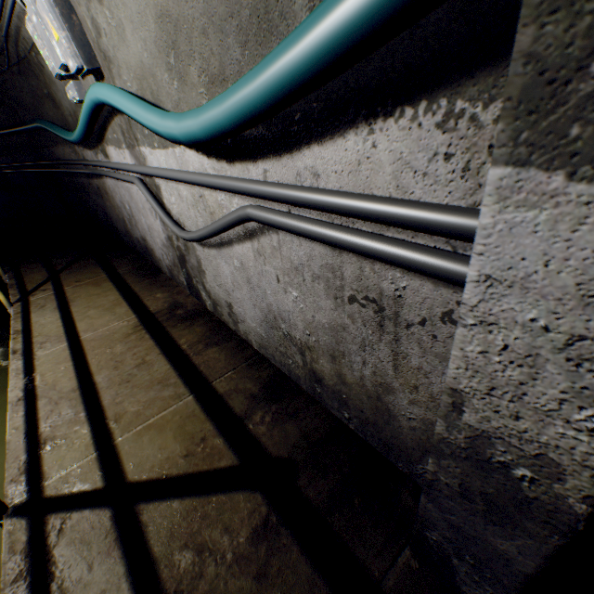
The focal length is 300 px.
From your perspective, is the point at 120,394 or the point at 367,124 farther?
the point at 120,394

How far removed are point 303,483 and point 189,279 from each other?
6.45 ft

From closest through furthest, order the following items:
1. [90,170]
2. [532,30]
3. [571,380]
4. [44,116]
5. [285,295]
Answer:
1. [532,30]
2. [571,380]
3. [285,295]
4. [90,170]
5. [44,116]

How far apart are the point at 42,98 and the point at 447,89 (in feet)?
17.0

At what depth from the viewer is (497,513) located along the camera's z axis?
0.67 meters

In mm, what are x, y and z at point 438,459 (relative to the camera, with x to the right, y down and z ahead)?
(354, 408, 744)

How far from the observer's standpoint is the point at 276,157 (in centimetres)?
107

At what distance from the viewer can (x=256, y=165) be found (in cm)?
118

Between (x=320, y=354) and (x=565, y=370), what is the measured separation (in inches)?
40.8

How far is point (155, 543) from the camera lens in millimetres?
1152

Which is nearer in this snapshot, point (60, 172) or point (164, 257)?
point (164, 257)

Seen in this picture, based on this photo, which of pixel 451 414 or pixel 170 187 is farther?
pixel 170 187

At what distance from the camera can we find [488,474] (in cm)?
64

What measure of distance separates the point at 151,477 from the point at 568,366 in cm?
160

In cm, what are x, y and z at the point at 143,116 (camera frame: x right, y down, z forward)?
(-75, -88, 144)

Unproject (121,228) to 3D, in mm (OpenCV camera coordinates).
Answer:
(-2459, -954, 4152)

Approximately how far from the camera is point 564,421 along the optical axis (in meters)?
0.47

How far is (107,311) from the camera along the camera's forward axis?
2.75 meters

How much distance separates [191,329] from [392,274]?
188 cm

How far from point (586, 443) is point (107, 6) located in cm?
247

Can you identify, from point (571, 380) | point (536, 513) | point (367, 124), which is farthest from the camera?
point (367, 124)

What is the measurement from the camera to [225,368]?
1.94 meters

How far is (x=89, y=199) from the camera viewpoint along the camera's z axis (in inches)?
176
